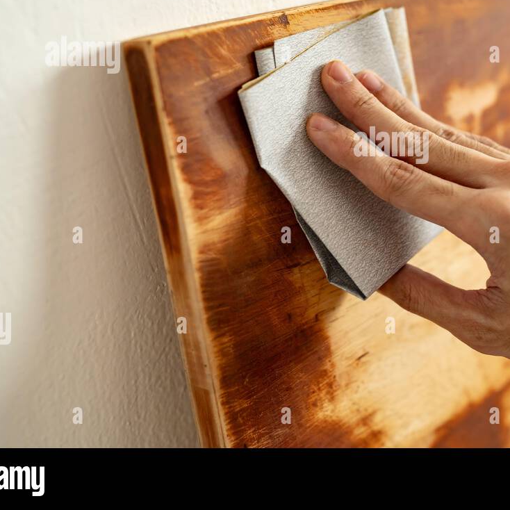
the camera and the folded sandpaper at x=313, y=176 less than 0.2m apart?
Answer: no
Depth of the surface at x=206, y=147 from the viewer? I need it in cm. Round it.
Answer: roughly 38cm
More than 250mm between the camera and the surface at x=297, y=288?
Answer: yes
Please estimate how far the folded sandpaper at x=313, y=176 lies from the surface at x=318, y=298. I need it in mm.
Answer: roughly 60mm
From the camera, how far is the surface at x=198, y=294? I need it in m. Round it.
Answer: roughly 0.38m
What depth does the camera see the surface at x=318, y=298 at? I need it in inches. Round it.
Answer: roughly 17in
